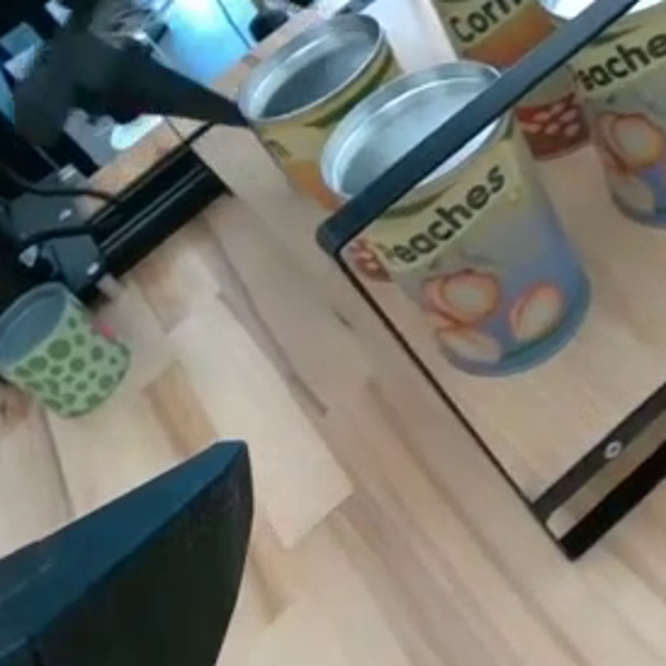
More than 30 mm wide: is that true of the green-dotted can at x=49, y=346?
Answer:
Yes
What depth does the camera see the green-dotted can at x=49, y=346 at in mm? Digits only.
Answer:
461
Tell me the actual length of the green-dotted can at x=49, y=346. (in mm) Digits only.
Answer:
82
